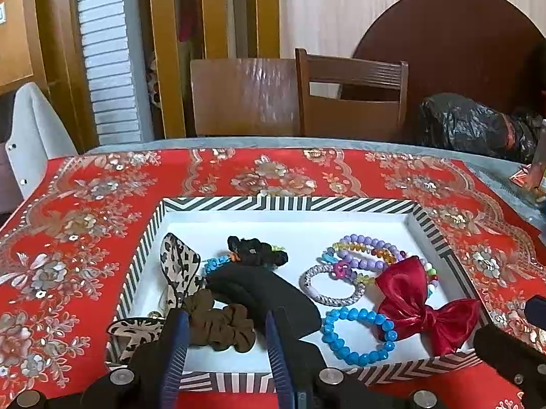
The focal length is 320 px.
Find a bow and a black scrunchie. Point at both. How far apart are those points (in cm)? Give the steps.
Bow: pixel (449, 325), depth ≈ 22.7 cm
Black scrunchie: pixel (252, 251), depth ≈ 28.6 cm
Offset in the image plane ≈ 19.1 cm
Depth offset = 28.6 − 22.7 = 5.9 cm
Total distance = √(offset in the image plane² + depth offset²) = √(19.1² + 5.9²) = 20.0 cm
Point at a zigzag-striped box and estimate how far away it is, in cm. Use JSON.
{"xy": [303, 226], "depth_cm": 37.9}
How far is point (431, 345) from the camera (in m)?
0.23
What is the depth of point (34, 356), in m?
0.24
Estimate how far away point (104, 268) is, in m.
0.34
